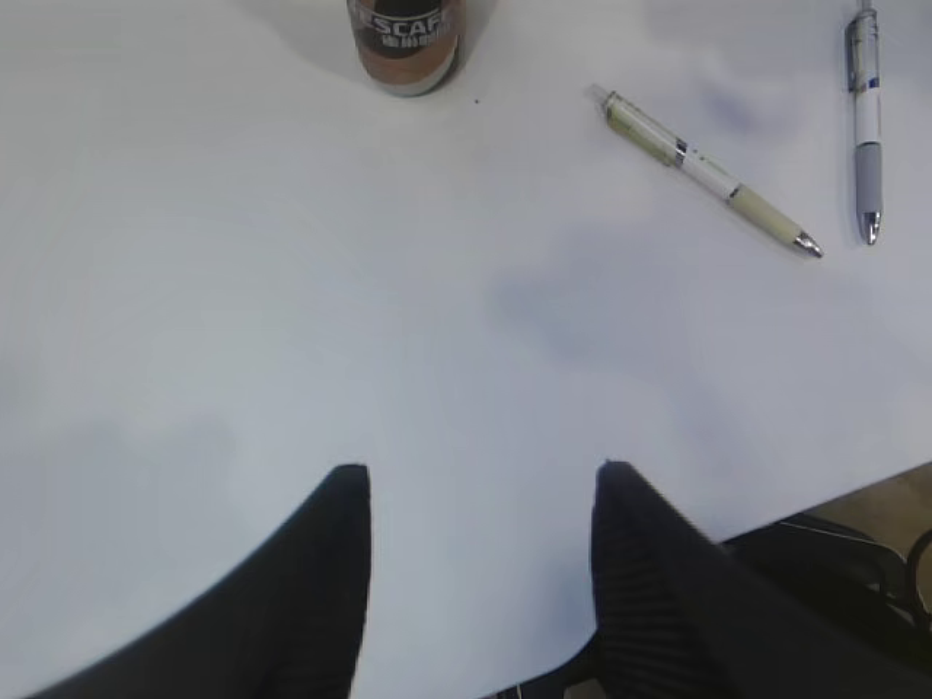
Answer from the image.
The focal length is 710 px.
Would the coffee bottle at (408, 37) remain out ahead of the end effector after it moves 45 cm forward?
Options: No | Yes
No
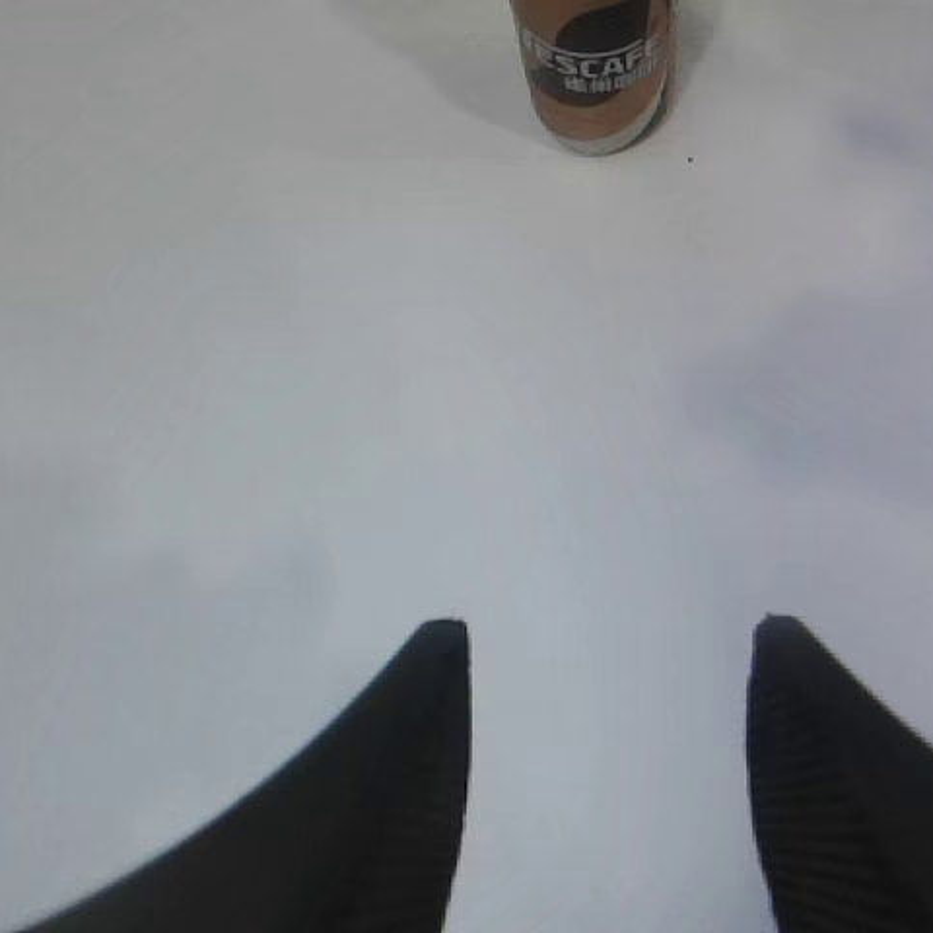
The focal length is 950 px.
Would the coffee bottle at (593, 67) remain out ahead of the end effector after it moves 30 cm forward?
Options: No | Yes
No
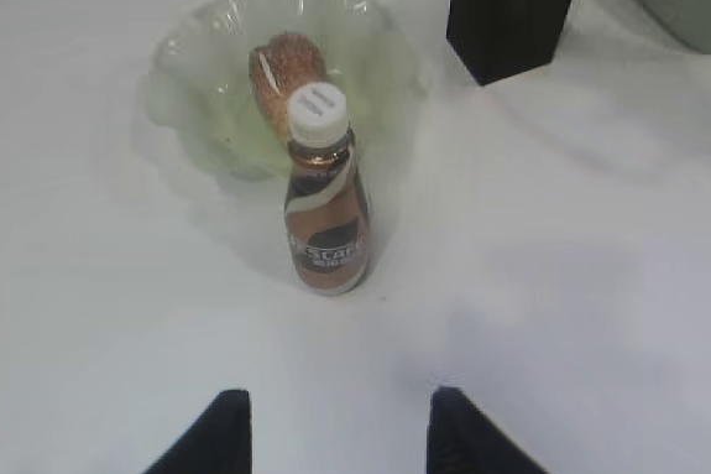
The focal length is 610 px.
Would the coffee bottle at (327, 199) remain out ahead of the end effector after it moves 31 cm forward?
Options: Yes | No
No
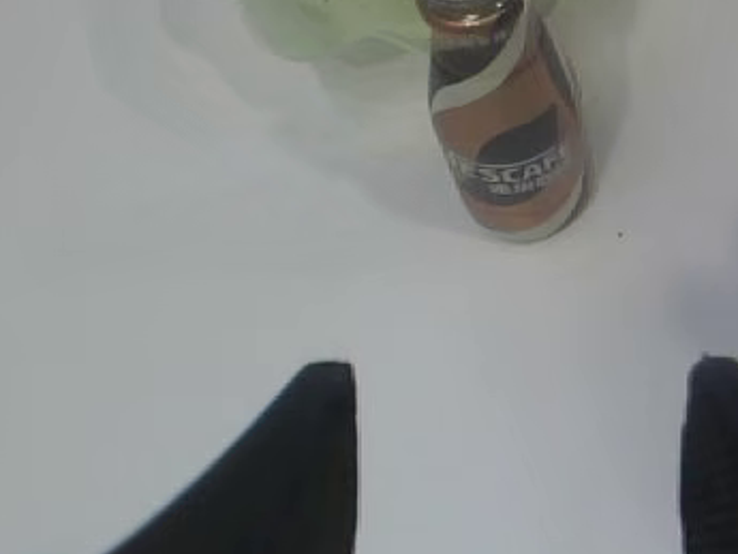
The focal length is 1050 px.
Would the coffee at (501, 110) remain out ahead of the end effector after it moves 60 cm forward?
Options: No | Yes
No
